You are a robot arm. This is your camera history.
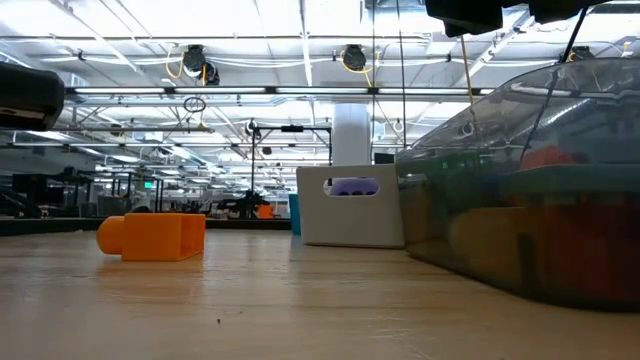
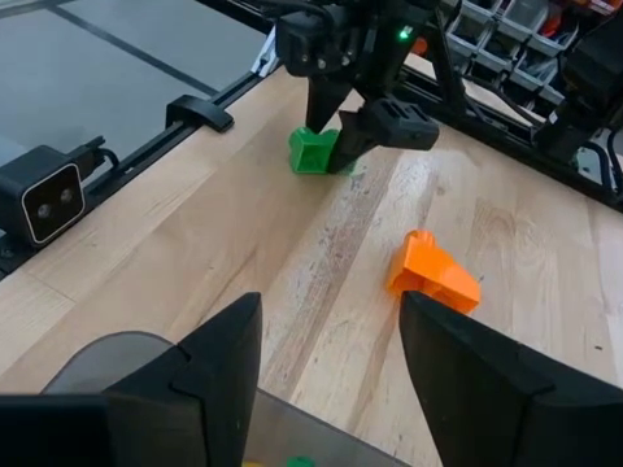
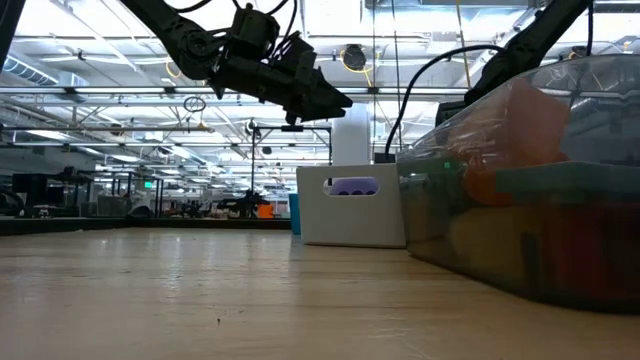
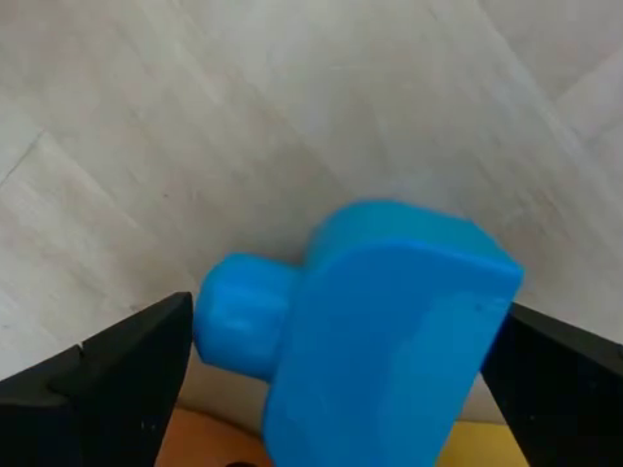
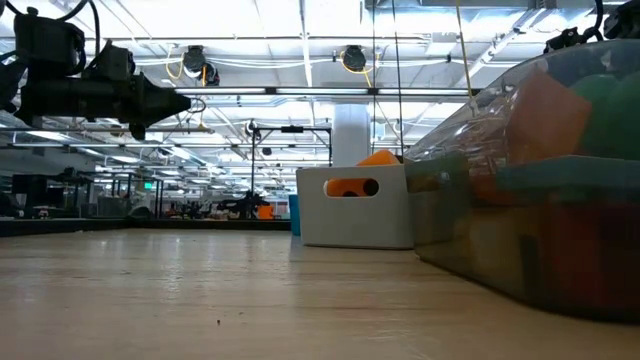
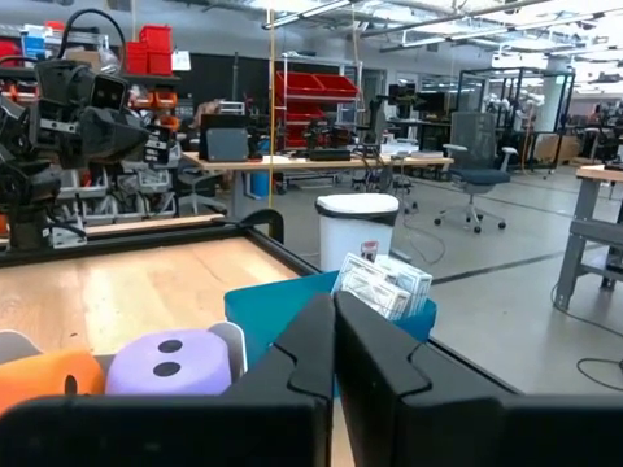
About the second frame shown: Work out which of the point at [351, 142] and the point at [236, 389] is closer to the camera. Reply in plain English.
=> Should be the point at [236, 389].
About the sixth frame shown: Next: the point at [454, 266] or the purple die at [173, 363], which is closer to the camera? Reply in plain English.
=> Closer: the purple die at [173, 363]
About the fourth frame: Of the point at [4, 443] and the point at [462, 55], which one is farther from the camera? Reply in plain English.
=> The point at [462, 55] is farther.
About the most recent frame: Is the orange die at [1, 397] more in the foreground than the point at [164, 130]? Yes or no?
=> Yes.
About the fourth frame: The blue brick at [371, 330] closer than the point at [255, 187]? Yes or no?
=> Yes.
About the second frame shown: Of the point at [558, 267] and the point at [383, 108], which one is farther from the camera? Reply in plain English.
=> The farther one is the point at [558, 267].
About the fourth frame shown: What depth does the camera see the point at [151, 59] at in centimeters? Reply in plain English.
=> I'd say 10 centimetres.
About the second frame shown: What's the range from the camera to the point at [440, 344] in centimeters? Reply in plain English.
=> Approximately 8 centimetres.
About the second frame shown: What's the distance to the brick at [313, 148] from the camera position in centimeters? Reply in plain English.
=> I'd say 39 centimetres.
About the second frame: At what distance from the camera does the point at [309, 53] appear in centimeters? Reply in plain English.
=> About 29 centimetres from the camera.
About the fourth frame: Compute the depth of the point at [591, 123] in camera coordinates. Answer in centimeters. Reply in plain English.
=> Estimated at 9 centimetres.
